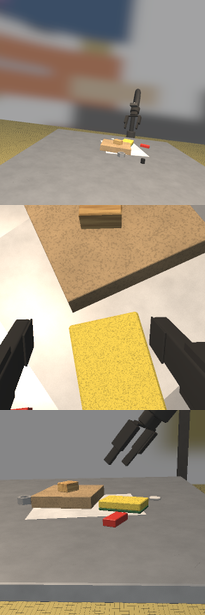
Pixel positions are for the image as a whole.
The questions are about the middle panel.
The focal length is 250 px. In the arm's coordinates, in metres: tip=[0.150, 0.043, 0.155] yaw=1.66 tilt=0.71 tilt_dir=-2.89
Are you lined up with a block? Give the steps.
Block: at (100, 208)
Going straight down, the gripper lands at: (100, 359)
Offset right in the picture ≈ 0.010 m
Offset up in the picture ≈ 0.160 m
Picture right, in the arm's axes = (cos(yaw), sin(yaw)) = (cos(1.66), sin(1.66)) = (-0.089, 0.996)
Picture up, in the arm's axes = (-sin(yaw), cos(yaw)) = (-0.996, -0.089)
Move = offset right × picture right + offset up × picture up = 0.010 × (-0.089, 0.996) + 0.160 × (-0.996, -0.089) = (-0.160, -0.004) m
Target = tip + move = (0.150, 0.043) + (-0.160, -0.004) = (-0.010, 0.039) m
Distance to move = √((-0.160)² + (-0.004)²) = 0.160 m
Lined up (within 0.02 m)? 0.160 ≥ 0.02, so no
